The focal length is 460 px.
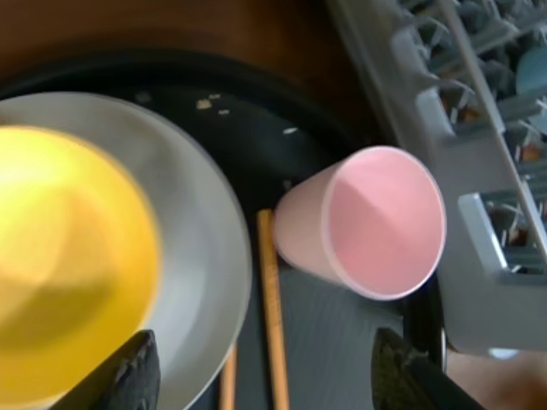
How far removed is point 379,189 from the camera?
0.261 m

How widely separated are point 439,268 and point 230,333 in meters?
0.162

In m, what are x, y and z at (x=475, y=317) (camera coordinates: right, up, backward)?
(0.141, -0.079, -0.322)

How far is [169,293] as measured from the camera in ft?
0.875

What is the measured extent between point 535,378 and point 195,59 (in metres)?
0.378

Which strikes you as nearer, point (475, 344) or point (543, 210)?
point (475, 344)

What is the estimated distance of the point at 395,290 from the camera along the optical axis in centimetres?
23.5

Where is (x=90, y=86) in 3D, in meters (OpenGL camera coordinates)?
(-0.103, 0.067, -0.255)

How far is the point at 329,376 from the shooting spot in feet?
1.008

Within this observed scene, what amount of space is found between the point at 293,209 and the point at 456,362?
0.658 ft

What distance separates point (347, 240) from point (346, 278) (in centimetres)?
5.7

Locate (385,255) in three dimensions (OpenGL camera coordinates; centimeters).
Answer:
(6.3, -2.9, -26.0)

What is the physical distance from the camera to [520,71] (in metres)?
0.380

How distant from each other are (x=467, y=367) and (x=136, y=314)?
0.273 m

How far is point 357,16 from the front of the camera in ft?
0.971

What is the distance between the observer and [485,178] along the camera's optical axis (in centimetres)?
27.2

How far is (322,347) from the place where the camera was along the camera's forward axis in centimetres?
30.7

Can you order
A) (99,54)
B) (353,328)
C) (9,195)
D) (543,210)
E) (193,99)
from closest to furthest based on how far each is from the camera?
(9,195), (99,54), (193,99), (353,328), (543,210)

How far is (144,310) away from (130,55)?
0.143 metres

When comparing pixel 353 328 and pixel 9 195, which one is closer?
pixel 9 195

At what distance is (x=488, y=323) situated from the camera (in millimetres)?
315

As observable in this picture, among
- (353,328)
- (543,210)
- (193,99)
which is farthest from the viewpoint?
(543,210)

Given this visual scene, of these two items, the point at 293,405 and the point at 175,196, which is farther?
the point at 293,405
